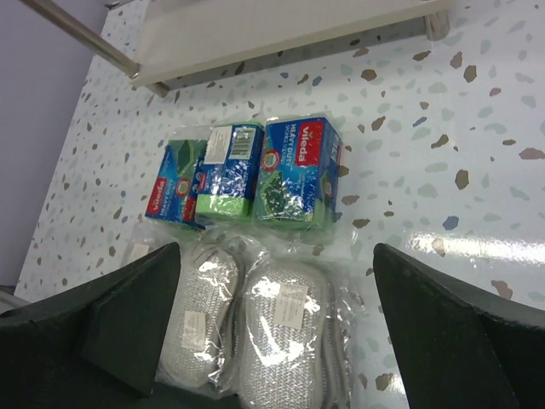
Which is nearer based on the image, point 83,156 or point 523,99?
point 523,99

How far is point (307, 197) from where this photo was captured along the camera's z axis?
33.6 cm

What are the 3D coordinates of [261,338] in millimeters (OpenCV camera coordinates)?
(-18, 126, 327)

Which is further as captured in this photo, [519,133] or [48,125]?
[48,125]

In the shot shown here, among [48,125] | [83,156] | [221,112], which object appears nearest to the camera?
[221,112]

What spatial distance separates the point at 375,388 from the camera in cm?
31.9

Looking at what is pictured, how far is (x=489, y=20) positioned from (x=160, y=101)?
1.689 feet

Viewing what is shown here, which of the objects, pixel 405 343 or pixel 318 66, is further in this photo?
pixel 318 66

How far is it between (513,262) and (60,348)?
0.337 metres

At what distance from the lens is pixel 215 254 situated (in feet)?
1.284

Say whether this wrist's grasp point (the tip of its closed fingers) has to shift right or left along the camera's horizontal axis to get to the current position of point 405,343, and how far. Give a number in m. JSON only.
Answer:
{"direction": "right", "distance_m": 0.044}

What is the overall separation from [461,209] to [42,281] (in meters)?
0.737

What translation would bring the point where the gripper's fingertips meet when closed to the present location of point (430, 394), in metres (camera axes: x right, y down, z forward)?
(0.044, 0.034, -0.056)

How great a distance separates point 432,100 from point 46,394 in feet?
1.314

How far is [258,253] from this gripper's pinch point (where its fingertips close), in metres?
0.279

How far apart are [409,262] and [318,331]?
0.215 metres

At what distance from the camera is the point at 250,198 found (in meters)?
0.391

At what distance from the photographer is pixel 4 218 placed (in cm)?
71.9

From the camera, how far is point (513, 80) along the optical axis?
13.00 inches

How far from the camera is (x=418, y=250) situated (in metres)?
0.333

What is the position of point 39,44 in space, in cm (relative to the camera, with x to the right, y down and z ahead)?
(-54.1, -37.2, 74.6)

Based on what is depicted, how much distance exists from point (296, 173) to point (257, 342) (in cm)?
17.3

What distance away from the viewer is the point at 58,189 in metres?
0.716

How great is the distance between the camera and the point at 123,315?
0.094 m

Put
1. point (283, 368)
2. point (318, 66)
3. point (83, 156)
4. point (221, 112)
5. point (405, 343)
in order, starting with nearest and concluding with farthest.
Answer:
1. point (405, 343)
2. point (283, 368)
3. point (318, 66)
4. point (221, 112)
5. point (83, 156)

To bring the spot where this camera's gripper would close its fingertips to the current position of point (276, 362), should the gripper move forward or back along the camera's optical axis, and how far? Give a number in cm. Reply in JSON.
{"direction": "forward", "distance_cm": 16.3}

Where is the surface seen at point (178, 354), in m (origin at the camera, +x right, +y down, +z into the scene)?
(-0.113, 0.162, 0.372)
